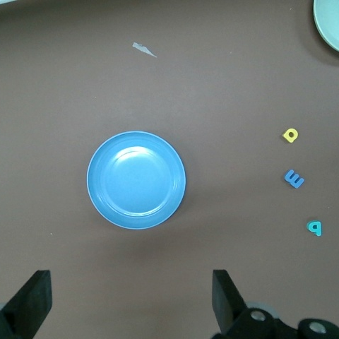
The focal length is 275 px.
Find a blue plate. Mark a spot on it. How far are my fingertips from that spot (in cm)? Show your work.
Where the fingertips would meet: at (132, 275), depth ≈ 16.4 cm
Blue plate: at (137, 180), depth ≈ 56.4 cm
Ahead = object depth − fingertip depth = 56.4 − 16.4 = 40.0 cm
Right of the fingertips ≈ -1.5 cm
Down from the fingertips ≈ -4.6 cm
Straight-line distance = √(ahead² + right² + down²) = √(40.0² + (-1.5)² + (-4.6)²) = 40.3 cm
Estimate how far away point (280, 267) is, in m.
0.577
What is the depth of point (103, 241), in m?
0.586
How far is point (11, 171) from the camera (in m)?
0.580
